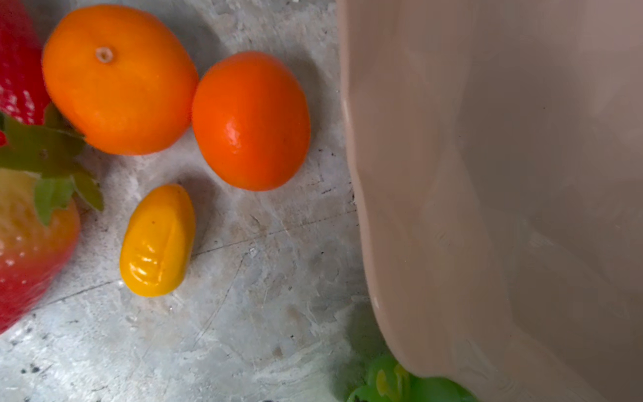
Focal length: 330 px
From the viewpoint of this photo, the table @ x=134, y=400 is five inches away.
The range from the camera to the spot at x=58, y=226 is four inches.
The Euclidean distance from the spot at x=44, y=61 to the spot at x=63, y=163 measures one inch.
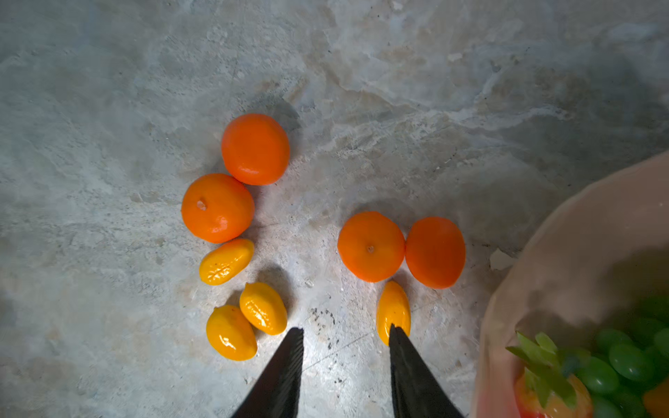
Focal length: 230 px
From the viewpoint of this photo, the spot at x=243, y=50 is seven inches away.
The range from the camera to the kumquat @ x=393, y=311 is six inches.
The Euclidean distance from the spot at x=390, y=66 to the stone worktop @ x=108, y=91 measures eight inches.
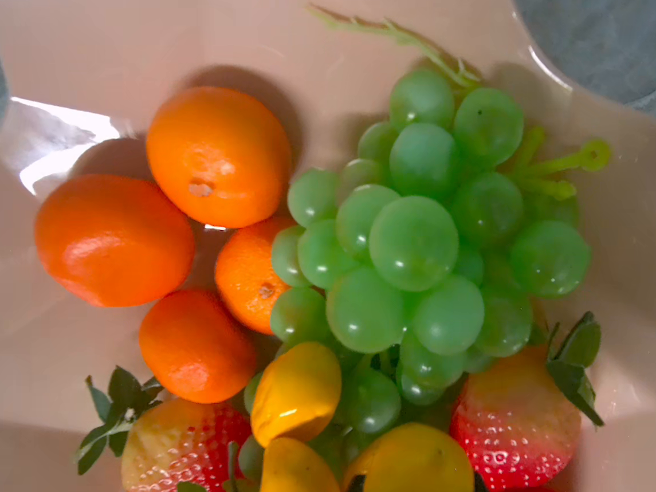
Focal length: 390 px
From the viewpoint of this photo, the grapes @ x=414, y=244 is three inches away.
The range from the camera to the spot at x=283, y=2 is five inches.
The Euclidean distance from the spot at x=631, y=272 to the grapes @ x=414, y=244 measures three inches.
